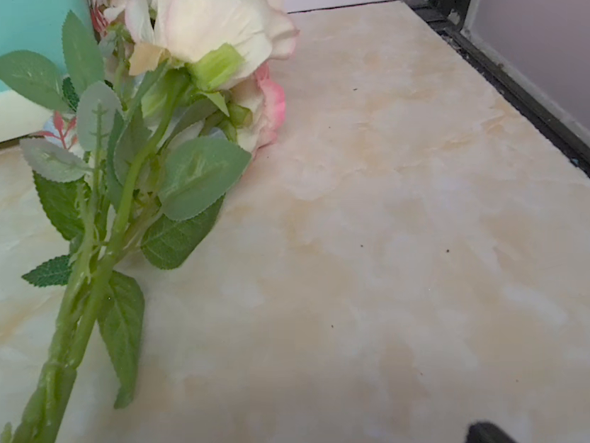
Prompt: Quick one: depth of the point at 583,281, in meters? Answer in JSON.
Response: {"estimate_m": 0.246}

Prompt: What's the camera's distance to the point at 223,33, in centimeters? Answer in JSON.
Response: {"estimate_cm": 20.4}

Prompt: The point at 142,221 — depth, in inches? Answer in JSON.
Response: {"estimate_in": 7.9}

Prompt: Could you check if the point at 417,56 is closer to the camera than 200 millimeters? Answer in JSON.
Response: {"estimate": false}

